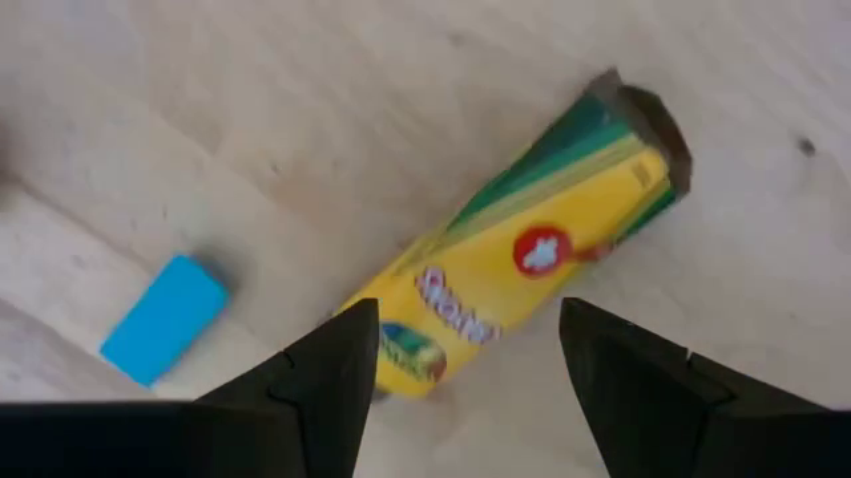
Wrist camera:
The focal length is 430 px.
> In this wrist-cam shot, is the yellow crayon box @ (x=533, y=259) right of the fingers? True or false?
true
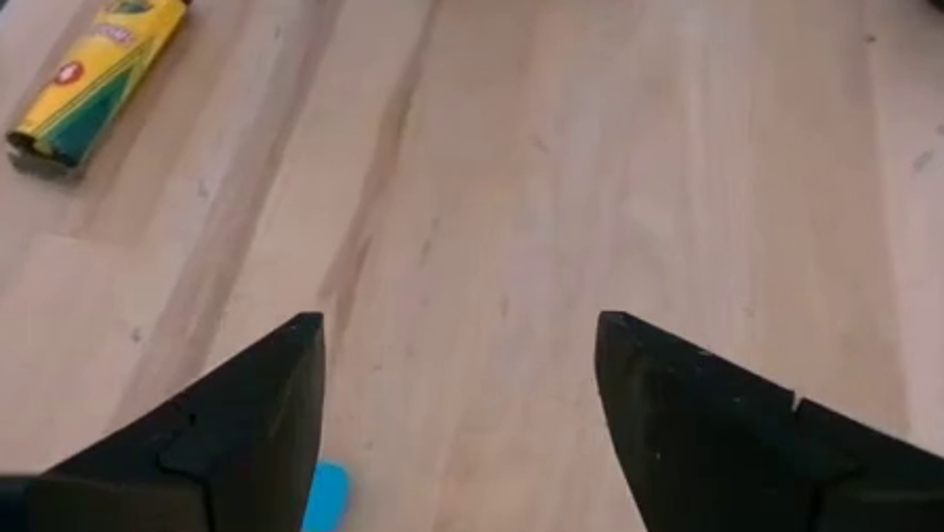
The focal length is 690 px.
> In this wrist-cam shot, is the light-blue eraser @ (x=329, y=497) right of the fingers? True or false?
false
